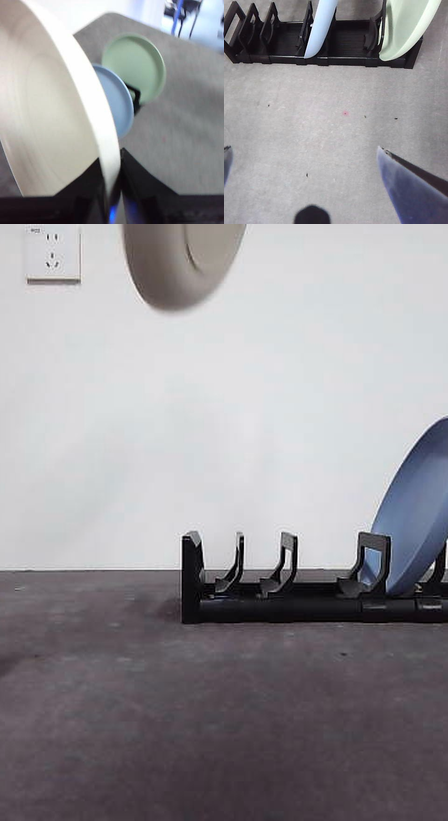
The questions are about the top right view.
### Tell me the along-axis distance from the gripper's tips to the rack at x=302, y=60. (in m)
Approx. 0.34 m

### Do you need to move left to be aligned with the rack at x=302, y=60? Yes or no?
Yes

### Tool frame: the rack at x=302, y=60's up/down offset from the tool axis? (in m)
Up by 0.01 m

